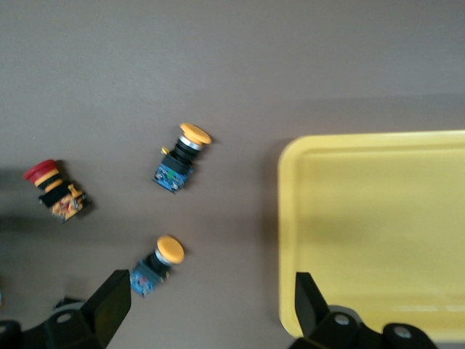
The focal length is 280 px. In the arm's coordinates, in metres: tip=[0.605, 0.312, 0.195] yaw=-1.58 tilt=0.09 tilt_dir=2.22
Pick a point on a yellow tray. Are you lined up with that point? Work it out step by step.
Yellow tray: at (372, 203)
Spot straight below the gripper: (234, 196)
Gap right in the picture ≈ 0.173 m
Gap up in the picture ≈ -0.010 m
Picture right, in the arm's axes = (cos(yaw), sin(yaw)) = (cos(-1.58), sin(-1.58)) = (-0.009, -1.000)
Picture up, in the arm's axes = (-sin(yaw), cos(yaw)) = (1.000, -0.009)
Move = gap right × picture right + gap up × picture up = 0.173 × (-0.009, -1.000) + (-0.010) × (1.000, -0.009) = (-0.012, -0.173) m
Target = tip + move = (0.605, 0.312) + (-0.012, -0.173) = (0.593, 0.139) m
Distance to move = √((-0.012)² + (-0.173)²) = 0.173 m
Lined up (within 0.02 m)? 0.173 ≥ 0.02, so no
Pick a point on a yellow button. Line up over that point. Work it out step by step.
Yellow button: at (170, 247)
Spot straight below the gripper: (234, 196)
Gap right in the picture ≈ -0.080 m
Gap up in the picture ≈ -0.061 m
Picture right, in the arm's axes = (cos(yaw), sin(yaw)) = (cos(-1.58), sin(-1.58)) = (-0.009, -1.000)
Picture up, in the arm's axes = (-sin(yaw), cos(yaw)) = (1.000, -0.009)
Move = gap right × picture right + gap up × picture up = -0.080 × (-0.009, -1.000) + (-0.061) × (1.000, -0.009) = (-0.060, 0.081) m
Target = tip + move = (0.605, 0.312) + (-0.060, 0.081) = (0.545, 0.393) m
Distance to move = √((-0.060)² + 0.081²) = 0.101 m
Lined up before the move (within 0.02 m)? 0.101 ≥ 0.02, so no
